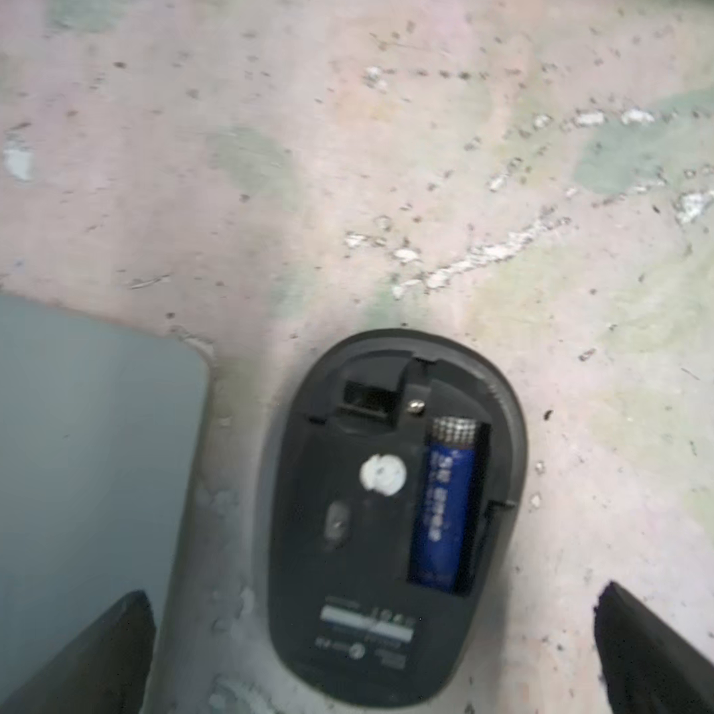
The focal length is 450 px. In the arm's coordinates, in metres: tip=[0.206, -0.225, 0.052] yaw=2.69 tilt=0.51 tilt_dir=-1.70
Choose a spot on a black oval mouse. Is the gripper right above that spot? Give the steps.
Black oval mouse: at (404, 436)
Going straight down, the gripper lands at: (386, 561)
Gap right in the image ≈ 0.005 m
Gap up in the image ≈ 0.029 m
Image right, in the arm's axes = (cos(yaw), sin(yaw)) = (cos(2.69), sin(2.69)) = (-0.900, 0.436)
Image up, in the arm's axes = (-sin(yaw), cos(yaw)) = (-0.436, -0.900)
Move = gap right * image right + gap up * image up = 0.005 * (-0.900, 0.436) + 0.029 * (-0.436, -0.900) = (-0.017, -0.024) m
Target = tip + move = (0.206, -0.225) + (-0.017, -0.024) = (0.189, -0.249) m
Length of the move = sqrt((-0.017)^2 + (-0.024)^2) = 0.029 m
Lined up (within 0.02 m)? 0.029 >= 0.02, so no
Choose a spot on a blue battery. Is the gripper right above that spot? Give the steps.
Blue battery: at (453, 433)
Going straight down, the gripper lands at: (386, 561)
Gap right in the image ≈ 0.016 m
Gap up in the image ≈ 0.030 m
Image right, in the arm's axes = (cos(yaw), sin(yaw)) = (cos(2.69), sin(2.69)) = (-0.900, 0.436)
Image up, in the arm's axes = (-sin(yaw), cos(yaw)) = (-0.436, -0.900)
Move = gap right * image right + gap up * image up = 0.016 * (-0.900, 0.436) + 0.030 * (-0.436, -0.900) = (-0.027, -0.020) m
Target = tip + move = (0.206, -0.225) + (-0.027, -0.020) = (0.179, -0.245) m
Length of the move = sqrt((-0.027)^2 + (-0.020)^2) = 0.034 m
Lined up (within 0.02 m)? 0.034 >= 0.02, so no
